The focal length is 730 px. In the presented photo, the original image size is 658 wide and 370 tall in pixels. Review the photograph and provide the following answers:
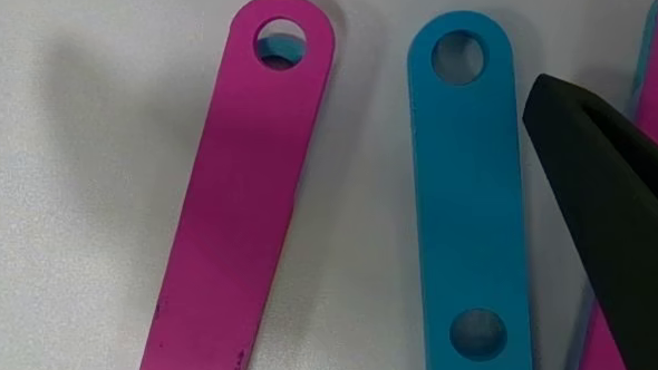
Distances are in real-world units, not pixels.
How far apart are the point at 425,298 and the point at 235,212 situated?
3.8 centimetres

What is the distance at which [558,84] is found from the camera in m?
0.123

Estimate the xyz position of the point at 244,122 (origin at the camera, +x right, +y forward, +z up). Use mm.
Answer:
(-16, 132, 11)

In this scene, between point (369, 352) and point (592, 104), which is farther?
point (369, 352)

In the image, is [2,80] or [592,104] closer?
[592,104]

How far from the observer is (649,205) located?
0.326 feet

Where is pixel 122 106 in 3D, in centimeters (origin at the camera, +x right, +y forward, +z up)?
(-4.3, 14.4, 1.6)

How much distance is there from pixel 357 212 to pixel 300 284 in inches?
0.72

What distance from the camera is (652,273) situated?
99mm

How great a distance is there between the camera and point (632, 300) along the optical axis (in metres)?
0.105

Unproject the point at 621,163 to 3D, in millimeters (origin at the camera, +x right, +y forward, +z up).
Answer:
(38, 106, 3)

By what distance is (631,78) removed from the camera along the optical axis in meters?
0.140

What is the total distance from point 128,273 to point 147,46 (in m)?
0.047

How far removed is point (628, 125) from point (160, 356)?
0.089 metres

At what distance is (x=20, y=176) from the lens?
0.147 metres

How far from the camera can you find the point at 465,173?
0.136 metres

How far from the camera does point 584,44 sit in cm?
14.0

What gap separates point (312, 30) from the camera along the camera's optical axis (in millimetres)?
130

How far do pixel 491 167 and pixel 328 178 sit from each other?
0.030 meters

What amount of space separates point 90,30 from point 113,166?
1.13 inches

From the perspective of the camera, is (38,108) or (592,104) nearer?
(592,104)
